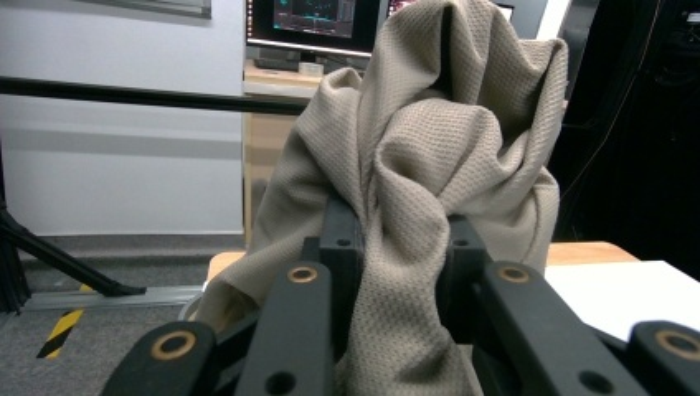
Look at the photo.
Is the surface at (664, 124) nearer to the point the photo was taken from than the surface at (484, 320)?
nope
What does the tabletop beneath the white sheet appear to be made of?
Wood or a wood-effect board
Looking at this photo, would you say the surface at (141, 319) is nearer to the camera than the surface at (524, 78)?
nope
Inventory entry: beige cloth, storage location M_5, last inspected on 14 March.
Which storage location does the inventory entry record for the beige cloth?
The recorded storage location is M_5.
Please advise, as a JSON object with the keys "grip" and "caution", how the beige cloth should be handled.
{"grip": "Pinch a gathered fold firmly between the jaws", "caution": "Move slowly so that loose folds do not snag or block the camera"}
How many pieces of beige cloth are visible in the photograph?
There is one piece of beige cloth.
